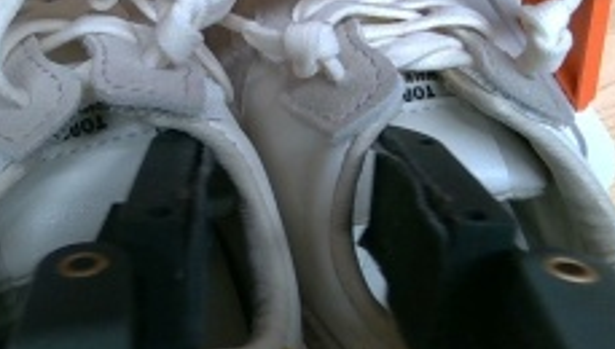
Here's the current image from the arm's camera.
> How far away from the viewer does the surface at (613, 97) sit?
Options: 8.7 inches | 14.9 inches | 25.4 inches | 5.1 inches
8.7 inches
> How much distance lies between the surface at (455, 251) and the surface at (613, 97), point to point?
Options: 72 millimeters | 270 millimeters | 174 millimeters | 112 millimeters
174 millimeters
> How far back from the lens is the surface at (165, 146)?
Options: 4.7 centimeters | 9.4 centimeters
9.4 centimeters
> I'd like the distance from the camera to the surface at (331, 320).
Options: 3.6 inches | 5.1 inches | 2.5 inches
3.6 inches
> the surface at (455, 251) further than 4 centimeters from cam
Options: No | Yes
Yes
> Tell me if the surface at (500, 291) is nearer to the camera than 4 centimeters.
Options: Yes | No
No
